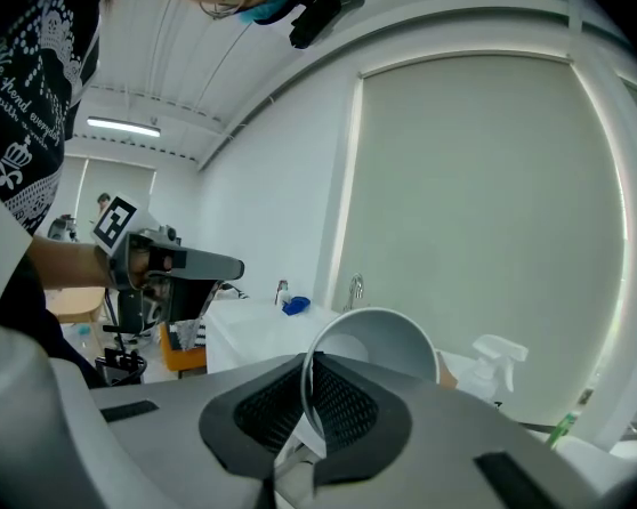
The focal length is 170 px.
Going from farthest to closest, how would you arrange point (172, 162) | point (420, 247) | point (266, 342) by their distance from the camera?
point (172, 162)
point (420, 247)
point (266, 342)

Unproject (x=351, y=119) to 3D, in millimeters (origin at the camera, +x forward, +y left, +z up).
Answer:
(1007, -226, 924)

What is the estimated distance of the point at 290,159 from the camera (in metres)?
1.200

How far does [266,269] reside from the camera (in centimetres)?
122.4

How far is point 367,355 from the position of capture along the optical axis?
127mm

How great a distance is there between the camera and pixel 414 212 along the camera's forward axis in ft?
2.614

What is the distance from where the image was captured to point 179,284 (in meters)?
0.179

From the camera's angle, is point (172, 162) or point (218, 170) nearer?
point (218, 170)

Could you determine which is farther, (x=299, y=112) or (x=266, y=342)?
(x=299, y=112)

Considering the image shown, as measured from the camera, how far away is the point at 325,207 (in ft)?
3.047

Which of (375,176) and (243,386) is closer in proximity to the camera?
(243,386)

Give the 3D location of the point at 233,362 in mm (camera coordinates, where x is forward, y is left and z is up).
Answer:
(490, 296, -373)

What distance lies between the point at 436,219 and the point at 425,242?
12.4cm

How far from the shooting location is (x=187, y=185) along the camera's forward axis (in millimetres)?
3129

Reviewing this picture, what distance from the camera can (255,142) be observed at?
1.680 m

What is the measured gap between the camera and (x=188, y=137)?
2345mm

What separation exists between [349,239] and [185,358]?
1.361 meters

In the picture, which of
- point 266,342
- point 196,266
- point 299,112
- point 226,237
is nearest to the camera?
point 196,266

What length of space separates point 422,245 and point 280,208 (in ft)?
3.082

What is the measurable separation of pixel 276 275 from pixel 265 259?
19.4 cm

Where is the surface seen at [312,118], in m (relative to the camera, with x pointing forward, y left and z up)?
(1.110, 0.039, 1.024)

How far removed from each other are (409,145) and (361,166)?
30.9cm

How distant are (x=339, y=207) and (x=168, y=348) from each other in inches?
55.96
